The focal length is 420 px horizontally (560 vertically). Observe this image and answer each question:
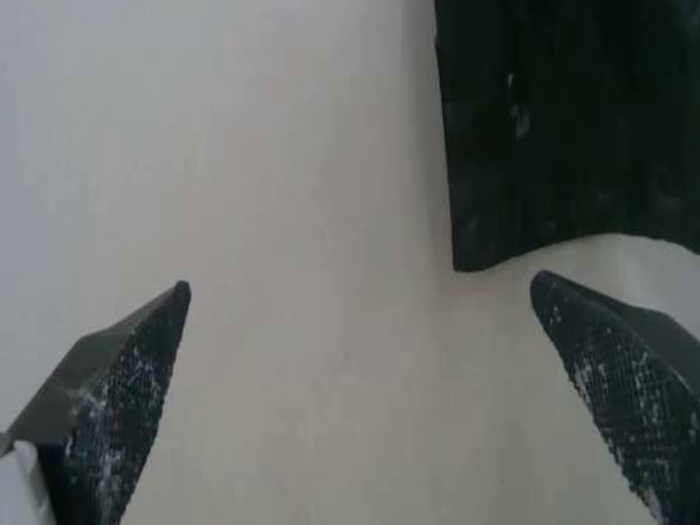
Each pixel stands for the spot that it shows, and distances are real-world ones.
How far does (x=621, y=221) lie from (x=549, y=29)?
0.192m

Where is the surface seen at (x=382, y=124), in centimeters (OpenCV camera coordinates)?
(3.4, -10.8, 44.3)

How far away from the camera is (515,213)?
0.487 meters

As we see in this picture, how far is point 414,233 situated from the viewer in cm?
48.3

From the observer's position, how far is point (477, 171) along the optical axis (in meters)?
0.460

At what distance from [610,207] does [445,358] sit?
229 mm

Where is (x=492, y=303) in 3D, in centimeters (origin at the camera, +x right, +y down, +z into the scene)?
(17.1, 3.7, 52.0)

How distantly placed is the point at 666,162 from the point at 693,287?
0.139 metres

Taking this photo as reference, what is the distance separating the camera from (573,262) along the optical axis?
521 millimetres

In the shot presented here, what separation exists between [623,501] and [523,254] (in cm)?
30.2

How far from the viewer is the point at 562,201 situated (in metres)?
0.491

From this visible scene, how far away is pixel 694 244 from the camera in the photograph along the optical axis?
0.497 m

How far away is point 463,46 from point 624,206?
247 millimetres

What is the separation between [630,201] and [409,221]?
0.824 ft

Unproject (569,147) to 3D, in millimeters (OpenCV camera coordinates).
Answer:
(240, -94, 473)

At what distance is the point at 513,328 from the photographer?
530 mm

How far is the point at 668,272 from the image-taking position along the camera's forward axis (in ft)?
1.722

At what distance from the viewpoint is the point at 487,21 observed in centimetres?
40.3
